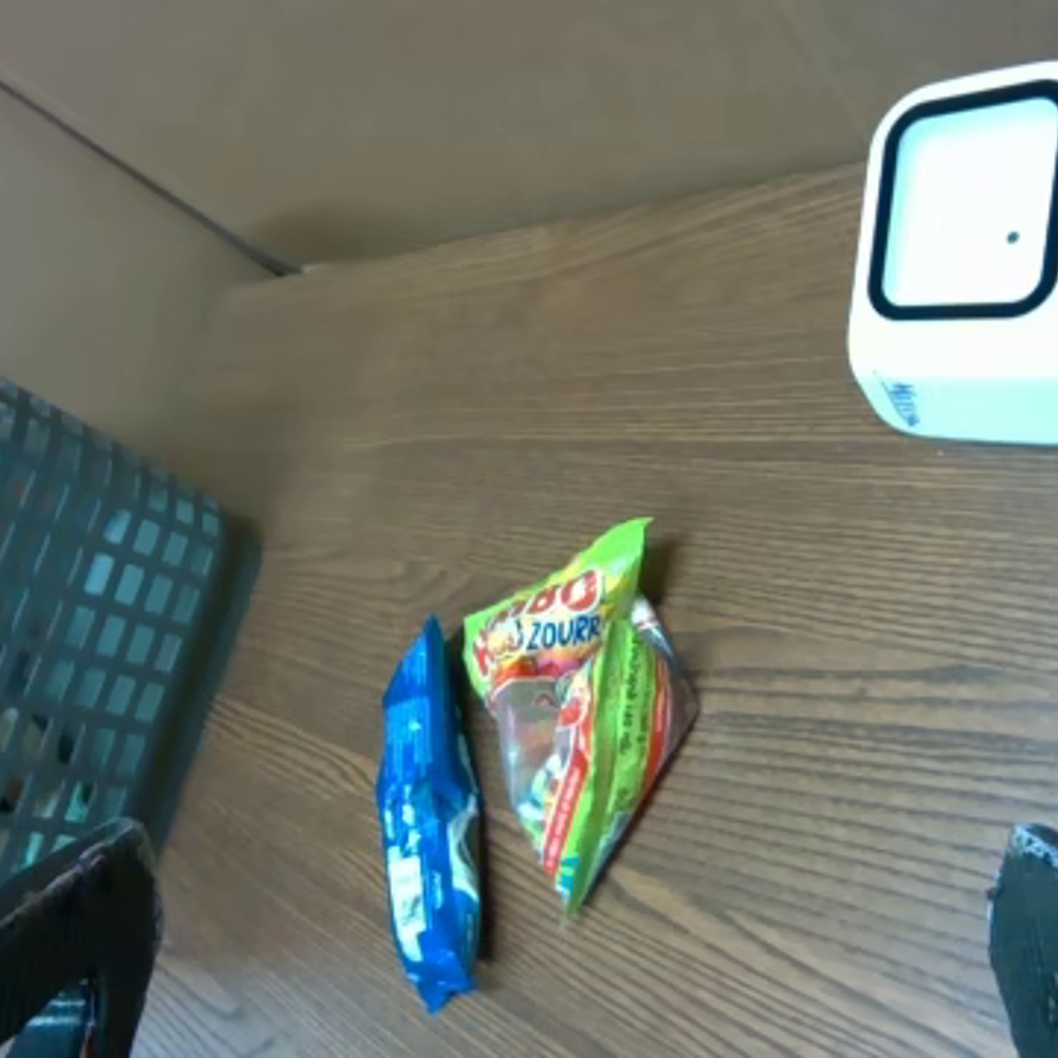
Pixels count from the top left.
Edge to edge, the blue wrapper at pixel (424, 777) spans 4.8 centimetres.
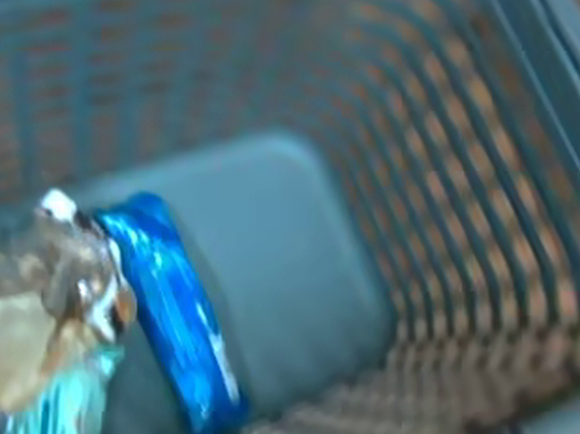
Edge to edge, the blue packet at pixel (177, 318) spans 5.5 centimetres.
